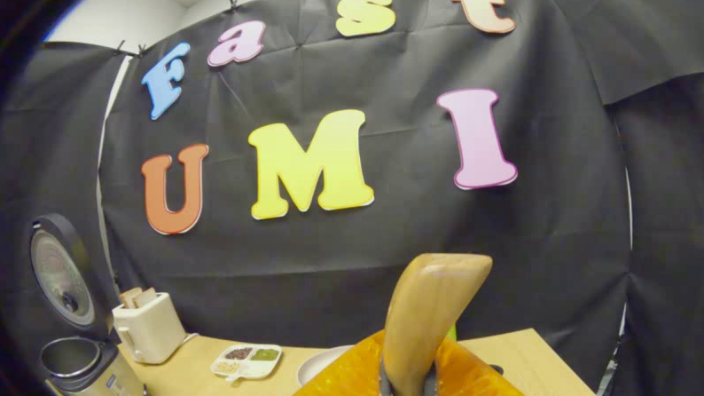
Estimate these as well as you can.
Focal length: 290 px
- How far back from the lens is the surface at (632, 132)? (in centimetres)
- 50.8 cm.
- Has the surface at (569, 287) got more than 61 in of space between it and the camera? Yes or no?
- No.
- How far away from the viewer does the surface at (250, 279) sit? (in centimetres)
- 78.0 cm.
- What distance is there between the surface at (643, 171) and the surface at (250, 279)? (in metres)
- 1.220 m.
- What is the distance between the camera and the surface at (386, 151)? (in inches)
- 30.7 in.
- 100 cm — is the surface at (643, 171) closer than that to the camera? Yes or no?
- Yes.
